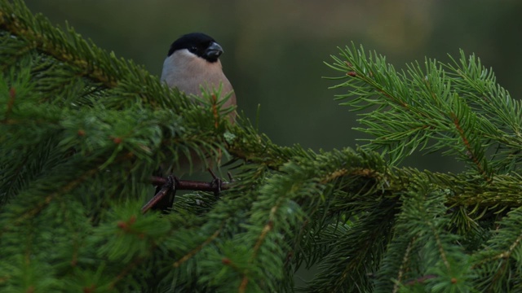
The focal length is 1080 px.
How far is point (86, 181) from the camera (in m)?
0.41
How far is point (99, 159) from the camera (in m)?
0.42
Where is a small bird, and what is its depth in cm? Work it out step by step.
Location: (189, 80)
Endpoints: (170, 207), (202, 34)
Apparent span = √((202 − 170)² + (207 − 34)²) = 176 px
Real span ≈ 11.5 cm
Depth = focal length × real span / apparent span = 1080 × 11.5 / 176 = 70.6 cm
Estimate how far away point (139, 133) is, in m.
0.41
